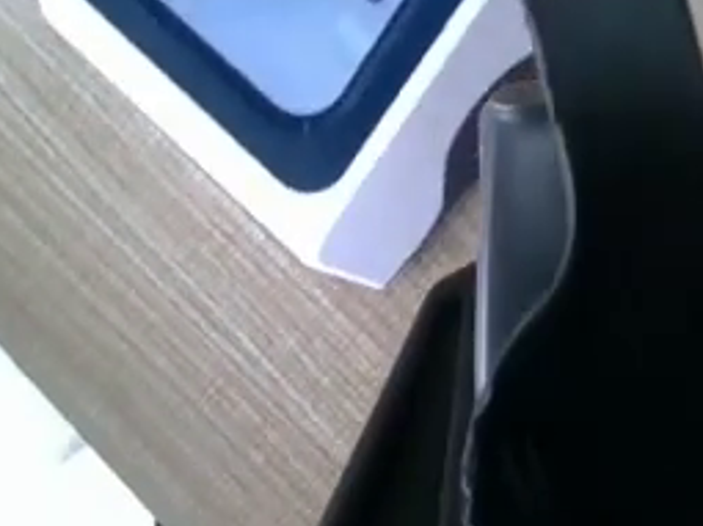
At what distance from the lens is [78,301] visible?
0.942 feet

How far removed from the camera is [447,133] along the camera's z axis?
0.648 feet

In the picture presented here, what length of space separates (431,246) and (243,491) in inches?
3.51

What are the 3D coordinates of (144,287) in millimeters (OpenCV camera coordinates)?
(-57, 8, 278)

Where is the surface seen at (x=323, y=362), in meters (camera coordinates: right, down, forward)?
(-0.007, 0.027, 0.252)

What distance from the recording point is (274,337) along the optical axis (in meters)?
0.259

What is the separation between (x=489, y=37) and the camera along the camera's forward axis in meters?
0.182

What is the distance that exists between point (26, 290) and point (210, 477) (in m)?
0.082

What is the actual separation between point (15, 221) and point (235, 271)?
7.6 cm

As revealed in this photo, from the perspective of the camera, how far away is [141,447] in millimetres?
277

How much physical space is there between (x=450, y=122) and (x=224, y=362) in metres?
0.108

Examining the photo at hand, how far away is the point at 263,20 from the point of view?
195mm

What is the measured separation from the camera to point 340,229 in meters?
0.198

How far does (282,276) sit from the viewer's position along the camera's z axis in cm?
25.8

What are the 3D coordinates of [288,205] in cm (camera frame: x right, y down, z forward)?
(-1.2, -1.2, 19.7)

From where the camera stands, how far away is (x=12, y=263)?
0.298 m
